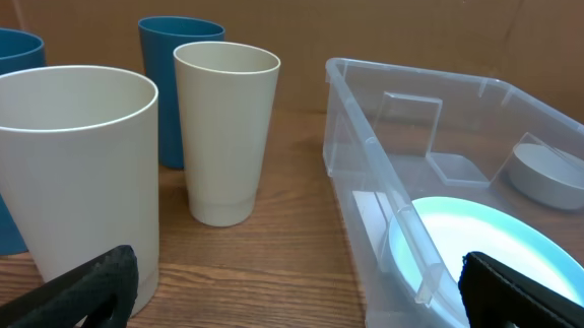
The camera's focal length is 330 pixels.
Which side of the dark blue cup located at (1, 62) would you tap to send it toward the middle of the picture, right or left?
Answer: Left
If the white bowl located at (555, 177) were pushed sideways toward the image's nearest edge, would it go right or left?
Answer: Right
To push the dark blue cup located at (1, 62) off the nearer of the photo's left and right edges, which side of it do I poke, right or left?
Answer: Right
